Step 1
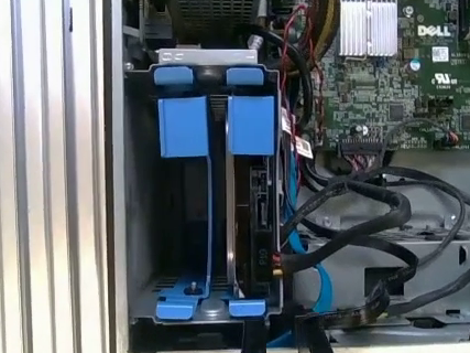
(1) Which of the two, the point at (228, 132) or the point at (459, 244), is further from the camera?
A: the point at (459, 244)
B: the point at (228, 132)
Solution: A
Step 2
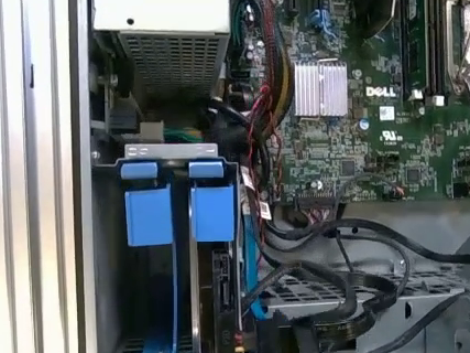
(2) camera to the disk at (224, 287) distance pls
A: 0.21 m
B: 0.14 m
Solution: A
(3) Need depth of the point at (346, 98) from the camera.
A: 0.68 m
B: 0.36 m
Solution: B
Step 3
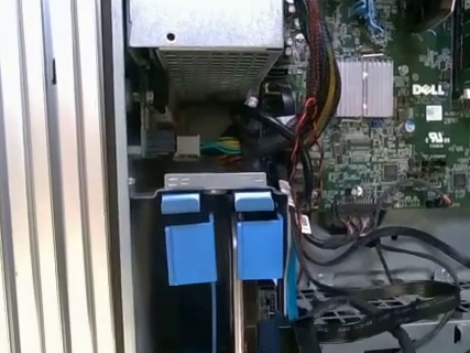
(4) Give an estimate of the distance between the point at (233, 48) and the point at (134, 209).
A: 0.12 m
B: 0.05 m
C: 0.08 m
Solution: C
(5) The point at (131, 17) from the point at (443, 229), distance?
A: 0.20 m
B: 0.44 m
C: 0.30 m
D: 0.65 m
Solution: C
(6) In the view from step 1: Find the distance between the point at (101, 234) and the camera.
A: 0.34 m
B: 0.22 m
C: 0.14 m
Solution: A
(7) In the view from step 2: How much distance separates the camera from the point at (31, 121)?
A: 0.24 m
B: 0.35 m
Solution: B
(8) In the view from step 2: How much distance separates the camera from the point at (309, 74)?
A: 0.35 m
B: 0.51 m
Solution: A
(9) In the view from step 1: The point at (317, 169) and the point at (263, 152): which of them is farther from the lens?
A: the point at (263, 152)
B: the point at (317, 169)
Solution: B
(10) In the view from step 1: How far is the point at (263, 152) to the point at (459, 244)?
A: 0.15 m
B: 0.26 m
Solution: A
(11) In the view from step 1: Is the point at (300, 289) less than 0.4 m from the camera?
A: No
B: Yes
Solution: B
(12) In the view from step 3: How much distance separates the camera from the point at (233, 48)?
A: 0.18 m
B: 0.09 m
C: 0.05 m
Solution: A
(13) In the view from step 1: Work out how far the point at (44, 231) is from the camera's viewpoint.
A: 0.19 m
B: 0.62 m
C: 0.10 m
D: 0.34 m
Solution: D
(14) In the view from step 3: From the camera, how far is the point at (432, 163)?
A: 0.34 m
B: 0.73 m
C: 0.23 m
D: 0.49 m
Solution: A
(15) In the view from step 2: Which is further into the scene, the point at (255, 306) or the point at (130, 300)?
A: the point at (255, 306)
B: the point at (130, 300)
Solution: B
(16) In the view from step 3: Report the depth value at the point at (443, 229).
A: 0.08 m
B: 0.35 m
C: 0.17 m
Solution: B
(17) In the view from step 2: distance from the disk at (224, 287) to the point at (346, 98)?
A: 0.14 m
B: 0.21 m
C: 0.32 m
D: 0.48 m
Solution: B
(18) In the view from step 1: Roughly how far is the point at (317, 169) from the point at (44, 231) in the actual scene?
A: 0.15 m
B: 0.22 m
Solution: B
